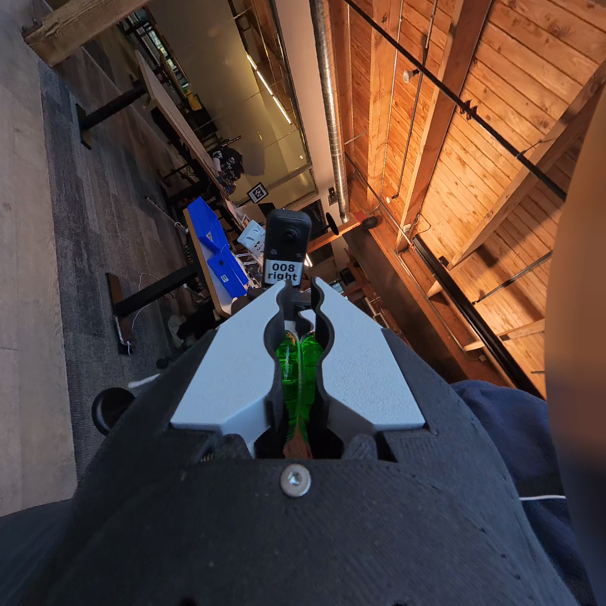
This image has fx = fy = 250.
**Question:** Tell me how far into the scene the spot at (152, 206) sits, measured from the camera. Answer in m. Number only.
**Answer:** 2.776

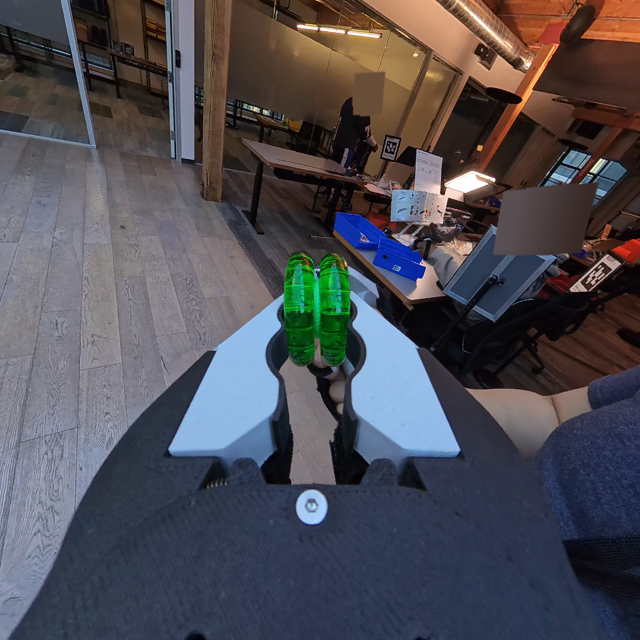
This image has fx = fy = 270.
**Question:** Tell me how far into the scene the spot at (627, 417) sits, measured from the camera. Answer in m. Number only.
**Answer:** 0.244

